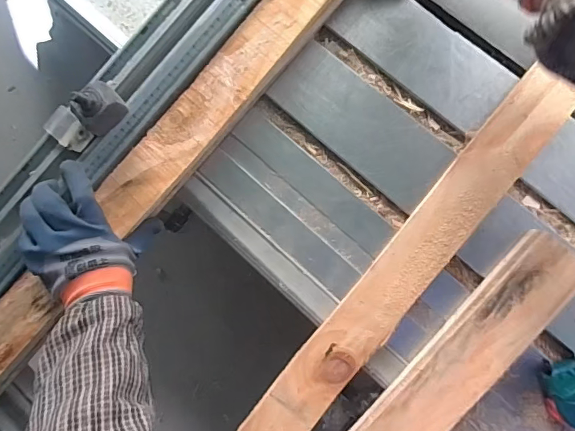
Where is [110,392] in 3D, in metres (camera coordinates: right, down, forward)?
(-0.142, 0.142, 0.355)

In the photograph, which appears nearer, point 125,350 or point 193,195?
point 125,350

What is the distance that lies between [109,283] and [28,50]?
1437 mm

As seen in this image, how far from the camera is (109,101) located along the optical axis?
44.5 cm

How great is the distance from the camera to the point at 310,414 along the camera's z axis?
488mm

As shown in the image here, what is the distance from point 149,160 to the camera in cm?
48.1

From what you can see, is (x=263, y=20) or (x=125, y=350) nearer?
(x=125, y=350)

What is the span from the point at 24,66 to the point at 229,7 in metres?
1.38

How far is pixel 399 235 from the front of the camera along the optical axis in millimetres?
488

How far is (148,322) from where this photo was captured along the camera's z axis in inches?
20.51

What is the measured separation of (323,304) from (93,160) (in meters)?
0.30

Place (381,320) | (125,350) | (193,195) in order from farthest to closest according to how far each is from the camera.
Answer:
(193,195), (381,320), (125,350)

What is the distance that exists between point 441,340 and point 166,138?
366 millimetres

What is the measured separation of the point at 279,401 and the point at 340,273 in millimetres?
155

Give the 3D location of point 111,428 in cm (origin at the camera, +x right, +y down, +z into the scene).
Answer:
(-13.4, 16.1, 33.7)

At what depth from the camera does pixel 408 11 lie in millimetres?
511

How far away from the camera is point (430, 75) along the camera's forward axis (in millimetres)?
506

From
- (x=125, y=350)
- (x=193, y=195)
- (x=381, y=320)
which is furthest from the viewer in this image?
(x=193, y=195)

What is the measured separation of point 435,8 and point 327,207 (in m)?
0.26

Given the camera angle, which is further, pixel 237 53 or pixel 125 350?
pixel 237 53

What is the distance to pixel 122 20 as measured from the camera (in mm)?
649

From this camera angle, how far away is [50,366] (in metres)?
0.38

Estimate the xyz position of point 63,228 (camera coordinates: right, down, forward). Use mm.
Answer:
(-233, 13, 451)
